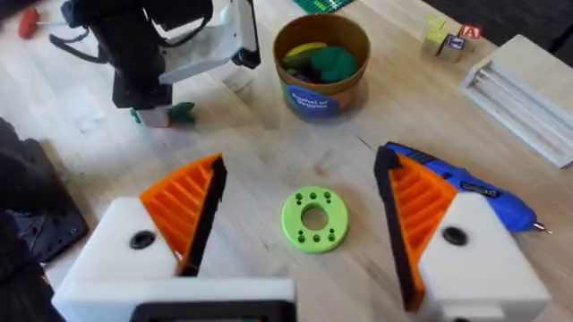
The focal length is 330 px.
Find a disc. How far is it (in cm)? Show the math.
Position in the image: (313, 217)
Opposite edges: (314, 186), (314, 252)
Size in the image = 252 - 186 = 66 px
Actual size ≈ 8.9 cm
Distance = focal length · actual size / size in the image = 330 · 8.9 / 66 = 44.5 cm
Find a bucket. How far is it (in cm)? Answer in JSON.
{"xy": [321, 63], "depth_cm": 45.9}
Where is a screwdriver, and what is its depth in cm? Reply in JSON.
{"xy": [507, 207], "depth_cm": 40.6}
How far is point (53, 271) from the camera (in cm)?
43.2
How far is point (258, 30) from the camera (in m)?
0.649
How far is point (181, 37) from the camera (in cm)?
40.7
